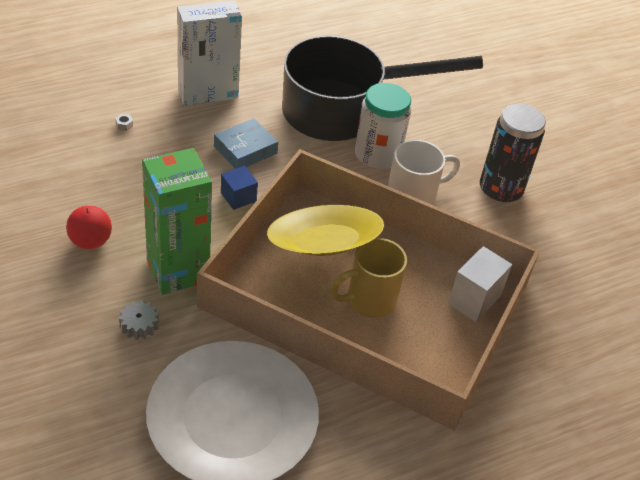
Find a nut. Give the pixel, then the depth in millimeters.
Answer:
[124, 119], 1670 millimeters

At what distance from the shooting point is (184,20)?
5.225ft

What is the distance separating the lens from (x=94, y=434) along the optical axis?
1.27m

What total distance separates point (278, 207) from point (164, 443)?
453 millimetres

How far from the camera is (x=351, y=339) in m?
1.41

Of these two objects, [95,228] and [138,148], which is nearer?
[95,228]

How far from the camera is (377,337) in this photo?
4.639 ft

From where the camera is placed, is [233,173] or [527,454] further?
[233,173]

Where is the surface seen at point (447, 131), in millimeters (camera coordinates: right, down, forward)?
(222, -189, 1737)

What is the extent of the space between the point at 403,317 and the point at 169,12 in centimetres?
81.6

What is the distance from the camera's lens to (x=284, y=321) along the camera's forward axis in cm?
134.6

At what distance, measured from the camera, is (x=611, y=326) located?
1473mm

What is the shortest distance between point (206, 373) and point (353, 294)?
0.24 metres

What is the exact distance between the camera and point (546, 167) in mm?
1698

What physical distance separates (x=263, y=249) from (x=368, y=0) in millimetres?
710

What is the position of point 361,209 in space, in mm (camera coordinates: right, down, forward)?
(62, -46, 1489)

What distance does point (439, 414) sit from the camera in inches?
51.84

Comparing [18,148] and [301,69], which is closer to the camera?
[18,148]
